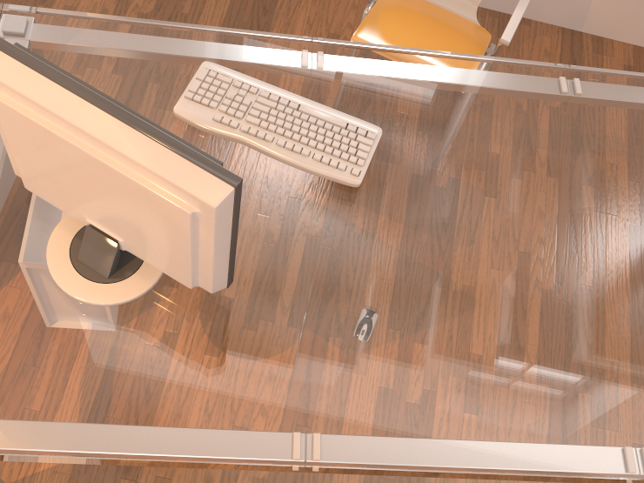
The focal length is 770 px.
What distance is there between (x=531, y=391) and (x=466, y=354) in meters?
0.15

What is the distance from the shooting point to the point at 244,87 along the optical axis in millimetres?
1842

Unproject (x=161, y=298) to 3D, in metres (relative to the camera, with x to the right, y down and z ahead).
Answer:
(-0.33, 0.12, 1.57)

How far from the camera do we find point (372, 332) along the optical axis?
161 centimetres

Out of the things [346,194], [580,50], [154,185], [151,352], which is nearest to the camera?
[154,185]

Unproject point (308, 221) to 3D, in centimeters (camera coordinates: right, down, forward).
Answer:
(-3, -4, 172)

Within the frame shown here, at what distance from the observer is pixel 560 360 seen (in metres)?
1.64

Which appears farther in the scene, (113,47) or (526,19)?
(526,19)

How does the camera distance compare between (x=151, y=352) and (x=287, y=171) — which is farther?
(x=287, y=171)

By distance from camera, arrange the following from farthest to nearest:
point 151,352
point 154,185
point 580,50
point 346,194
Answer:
point 580,50, point 346,194, point 151,352, point 154,185

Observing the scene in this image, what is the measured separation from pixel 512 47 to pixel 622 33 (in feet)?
1.59

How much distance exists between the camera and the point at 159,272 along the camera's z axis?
5.22 feet

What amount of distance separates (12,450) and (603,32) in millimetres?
2804

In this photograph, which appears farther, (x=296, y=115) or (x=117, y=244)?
(x=296, y=115)

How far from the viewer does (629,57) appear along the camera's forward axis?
126 inches

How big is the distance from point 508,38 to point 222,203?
1340mm

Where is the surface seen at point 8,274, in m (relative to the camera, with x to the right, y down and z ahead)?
(-0.63, 0.07, 1.55)

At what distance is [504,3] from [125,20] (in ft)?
5.95

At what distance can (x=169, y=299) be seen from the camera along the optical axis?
1576 mm

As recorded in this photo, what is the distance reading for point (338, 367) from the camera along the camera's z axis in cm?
156

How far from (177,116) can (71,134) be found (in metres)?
0.49

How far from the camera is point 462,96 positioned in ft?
6.44

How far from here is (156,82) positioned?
6.05 feet
